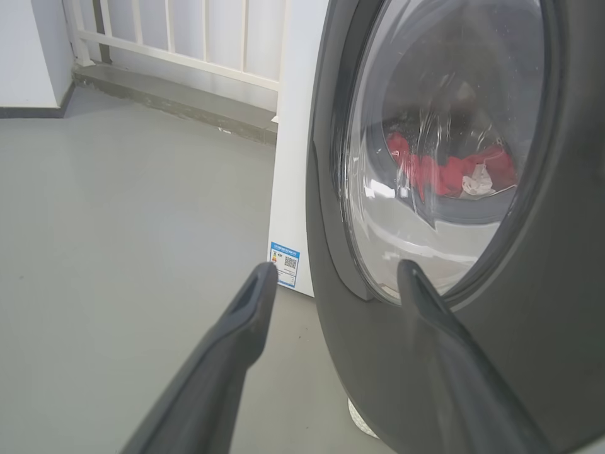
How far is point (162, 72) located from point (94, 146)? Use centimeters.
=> 56.8 cm
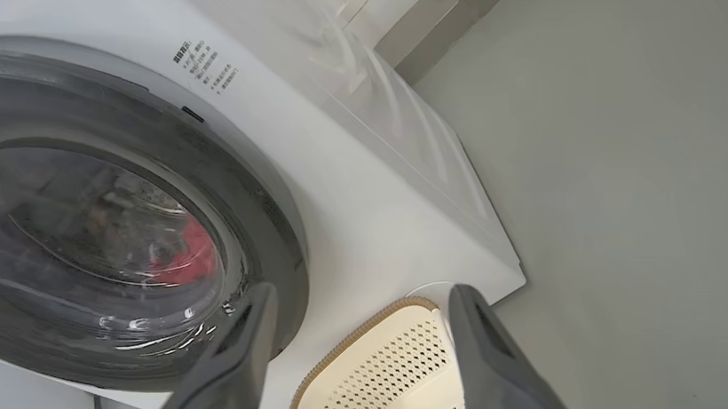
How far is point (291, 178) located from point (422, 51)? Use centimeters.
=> 73.6 cm
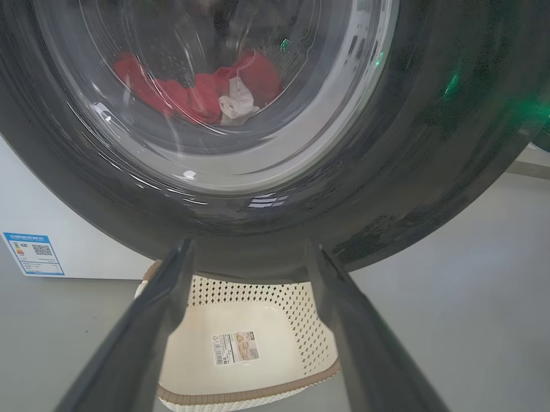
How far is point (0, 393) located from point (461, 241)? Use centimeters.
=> 104.2 cm
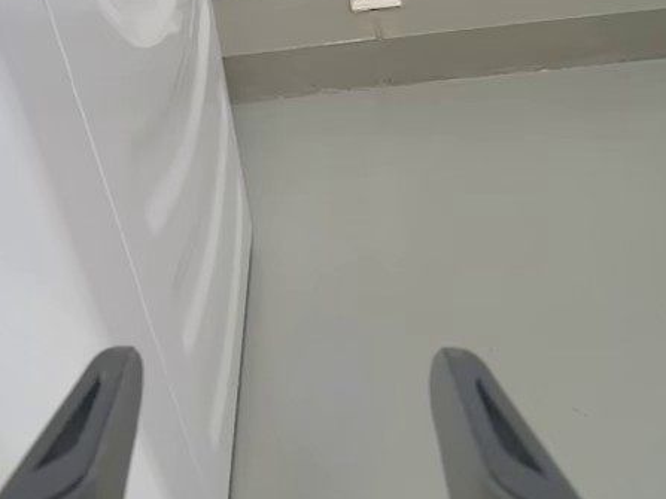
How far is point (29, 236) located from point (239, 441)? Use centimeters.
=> 33.5 cm
